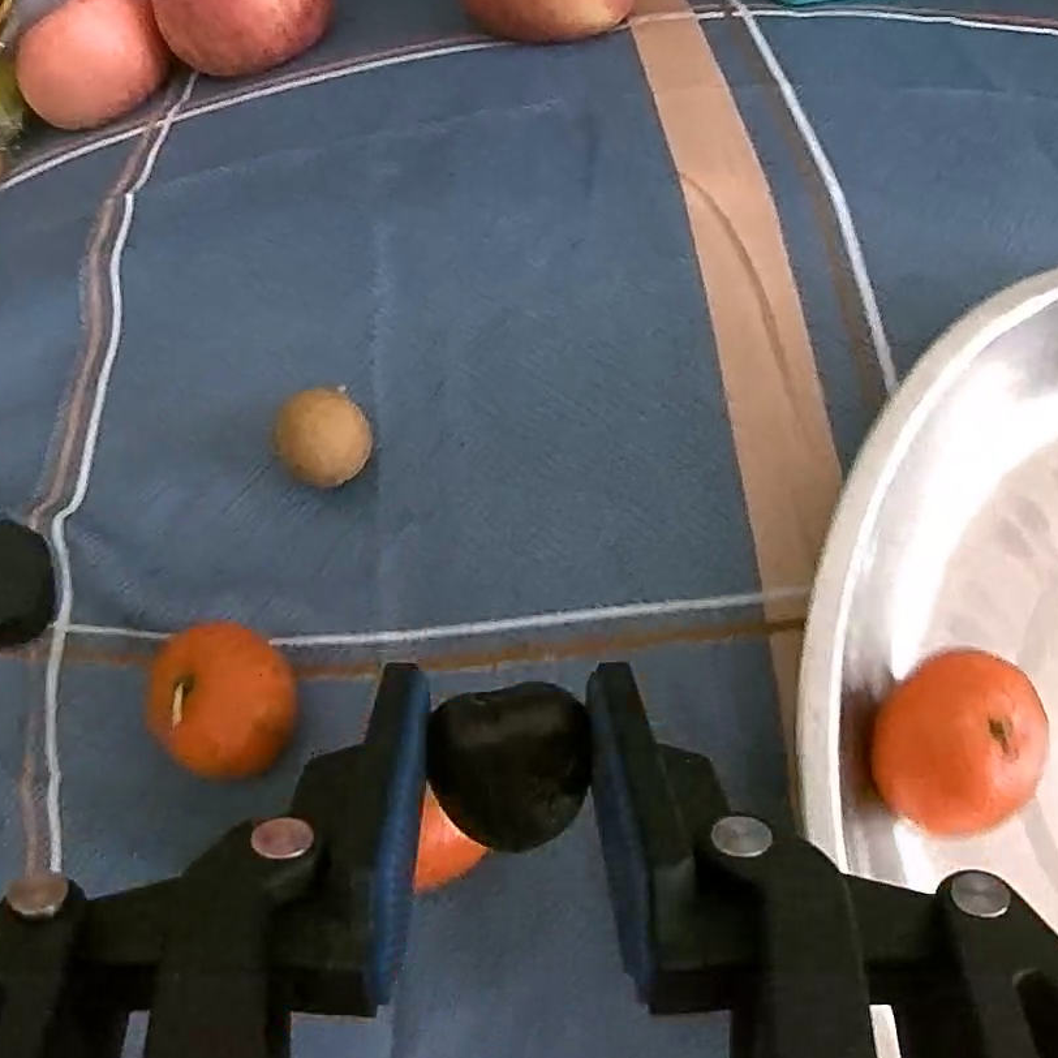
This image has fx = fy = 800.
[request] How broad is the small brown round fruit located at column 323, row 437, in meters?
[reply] 0.027 m
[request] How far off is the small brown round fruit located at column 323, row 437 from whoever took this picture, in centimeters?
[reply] 20.2 cm
